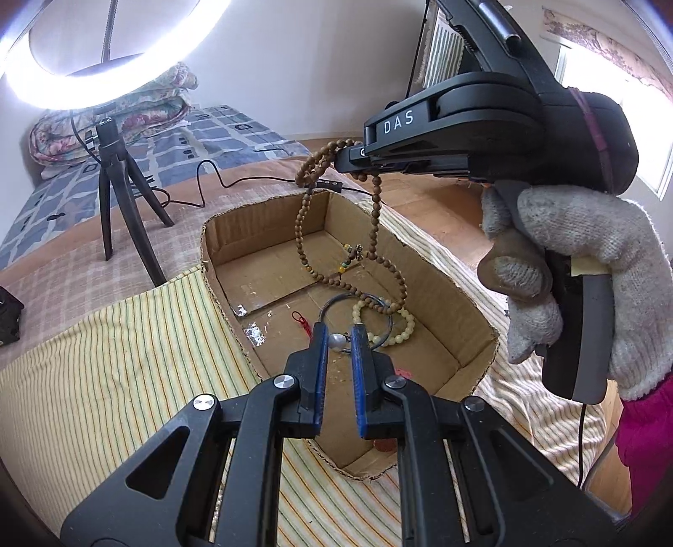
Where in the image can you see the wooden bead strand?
(374, 227)

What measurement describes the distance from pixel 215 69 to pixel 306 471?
1.667 meters

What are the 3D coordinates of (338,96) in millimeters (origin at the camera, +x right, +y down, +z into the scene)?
(9, -1226, 1601)

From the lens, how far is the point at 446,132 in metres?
0.077

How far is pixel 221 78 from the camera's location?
3.557 ft

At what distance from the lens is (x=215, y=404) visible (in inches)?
2.45

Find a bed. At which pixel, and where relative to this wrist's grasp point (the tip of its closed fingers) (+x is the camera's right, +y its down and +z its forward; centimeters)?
(126, 320), offset (-22.0, 2.3, 6.9)

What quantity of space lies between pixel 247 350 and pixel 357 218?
0.635 ft

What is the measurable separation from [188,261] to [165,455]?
0.922 ft

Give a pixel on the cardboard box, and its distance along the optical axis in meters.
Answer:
[269, 236], 0.297 meters

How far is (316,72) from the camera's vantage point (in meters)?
1.381

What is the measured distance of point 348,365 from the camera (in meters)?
0.211

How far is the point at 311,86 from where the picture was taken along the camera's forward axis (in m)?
1.445

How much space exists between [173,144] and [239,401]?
851 mm

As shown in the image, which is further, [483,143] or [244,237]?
[244,237]

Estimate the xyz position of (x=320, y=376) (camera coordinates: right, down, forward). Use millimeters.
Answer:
(-6, 38, 82)

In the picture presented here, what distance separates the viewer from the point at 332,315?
248mm

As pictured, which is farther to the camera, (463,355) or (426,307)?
(426,307)

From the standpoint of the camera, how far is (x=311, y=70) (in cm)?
135.3

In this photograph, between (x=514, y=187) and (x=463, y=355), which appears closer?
(x=514, y=187)
